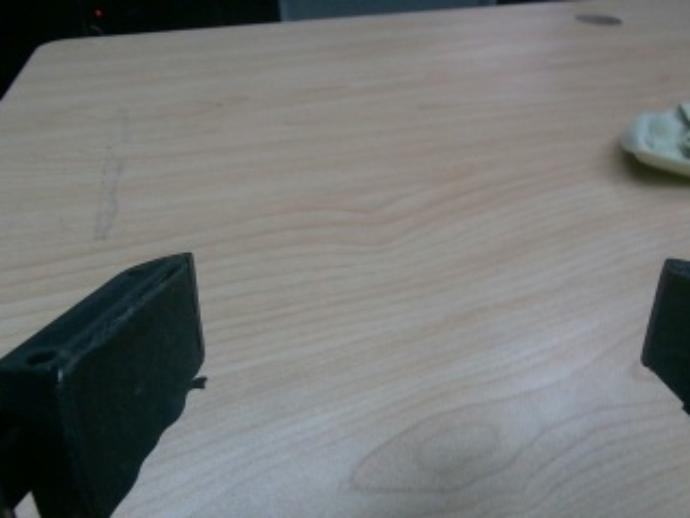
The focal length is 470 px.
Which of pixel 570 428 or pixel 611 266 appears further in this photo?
pixel 611 266

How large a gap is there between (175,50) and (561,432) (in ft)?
1.496

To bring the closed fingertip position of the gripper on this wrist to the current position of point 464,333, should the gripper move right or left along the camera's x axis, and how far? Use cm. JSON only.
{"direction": "right", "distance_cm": 2.5}

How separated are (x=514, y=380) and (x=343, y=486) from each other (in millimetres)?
63

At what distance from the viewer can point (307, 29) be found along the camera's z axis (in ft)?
1.616

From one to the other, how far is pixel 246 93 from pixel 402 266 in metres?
0.224

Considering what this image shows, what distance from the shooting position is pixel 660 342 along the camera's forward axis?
0.268 feet

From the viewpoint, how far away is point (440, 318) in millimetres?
172

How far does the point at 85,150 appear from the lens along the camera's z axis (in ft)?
0.956

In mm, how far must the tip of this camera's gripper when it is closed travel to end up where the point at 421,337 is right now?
57

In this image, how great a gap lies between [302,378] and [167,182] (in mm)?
153

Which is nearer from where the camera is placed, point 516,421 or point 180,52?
point 516,421

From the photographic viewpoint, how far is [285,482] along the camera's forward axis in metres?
0.129

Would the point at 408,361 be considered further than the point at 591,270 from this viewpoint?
No

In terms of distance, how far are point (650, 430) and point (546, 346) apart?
3.9 cm

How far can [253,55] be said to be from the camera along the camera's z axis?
0.428 metres

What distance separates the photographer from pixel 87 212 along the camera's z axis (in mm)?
237

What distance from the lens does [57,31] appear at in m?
0.813

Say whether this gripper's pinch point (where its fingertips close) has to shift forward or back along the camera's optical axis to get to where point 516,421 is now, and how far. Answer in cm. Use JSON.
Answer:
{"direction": "forward", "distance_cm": 2.5}

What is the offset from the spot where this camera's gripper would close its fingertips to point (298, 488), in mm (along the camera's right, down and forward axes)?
(-30, 55, 15)

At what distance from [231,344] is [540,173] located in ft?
0.600

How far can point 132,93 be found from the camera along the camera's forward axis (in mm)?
361

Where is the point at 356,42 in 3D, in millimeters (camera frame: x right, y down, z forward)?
(12, -210, 452)

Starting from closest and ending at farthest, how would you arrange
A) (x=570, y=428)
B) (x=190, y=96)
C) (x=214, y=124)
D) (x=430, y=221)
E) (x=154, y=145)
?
(x=570, y=428) < (x=430, y=221) < (x=154, y=145) < (x=214, y=124) < (x=190, y=96)

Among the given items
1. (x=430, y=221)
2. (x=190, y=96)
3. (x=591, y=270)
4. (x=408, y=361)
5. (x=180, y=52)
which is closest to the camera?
(x=408, y=361)

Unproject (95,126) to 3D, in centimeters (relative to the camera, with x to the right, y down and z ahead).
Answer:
(-16.2, -8.7, 31.7)

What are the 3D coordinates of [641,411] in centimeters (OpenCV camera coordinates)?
(9.2, 4.7, 13.8)
